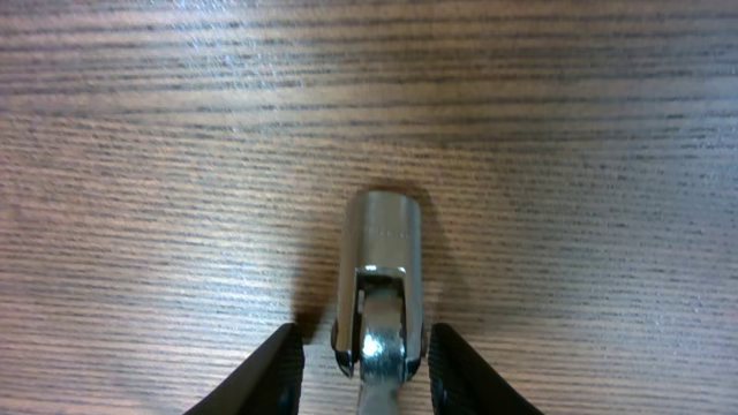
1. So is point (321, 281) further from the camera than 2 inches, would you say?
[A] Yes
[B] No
A
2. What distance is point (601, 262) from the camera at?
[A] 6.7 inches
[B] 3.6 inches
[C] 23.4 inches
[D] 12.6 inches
B
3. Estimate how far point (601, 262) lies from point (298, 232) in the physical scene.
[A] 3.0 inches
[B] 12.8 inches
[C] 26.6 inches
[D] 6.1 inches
A
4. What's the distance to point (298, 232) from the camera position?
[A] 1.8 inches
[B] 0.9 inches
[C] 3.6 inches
C
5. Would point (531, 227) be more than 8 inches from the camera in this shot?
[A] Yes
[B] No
B
